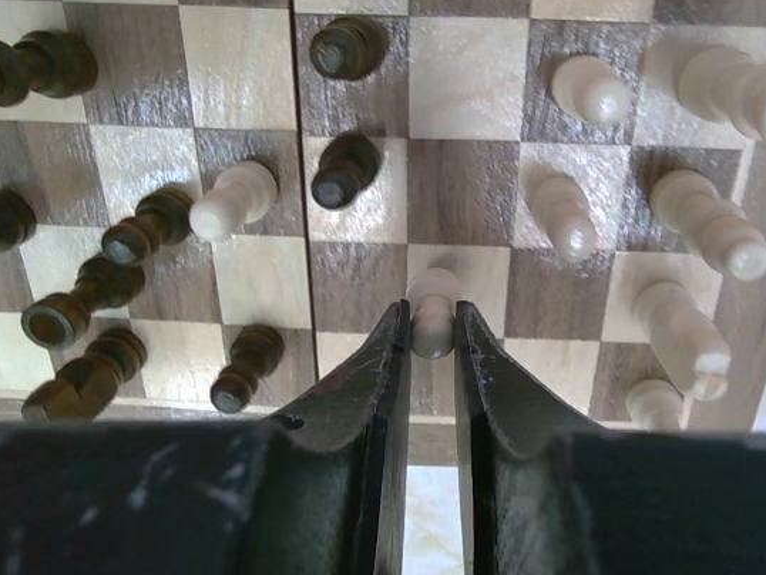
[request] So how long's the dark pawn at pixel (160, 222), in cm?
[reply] ~2.7 centimetres
